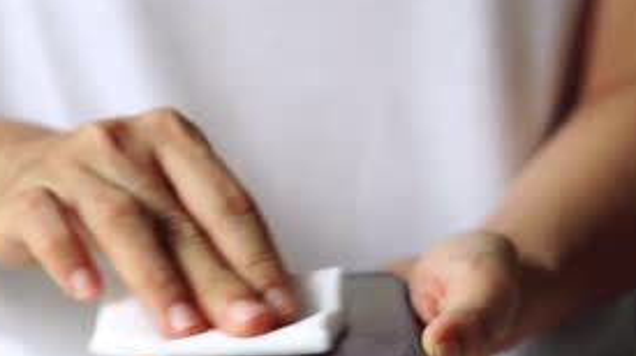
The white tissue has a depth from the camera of 88.9 cm.
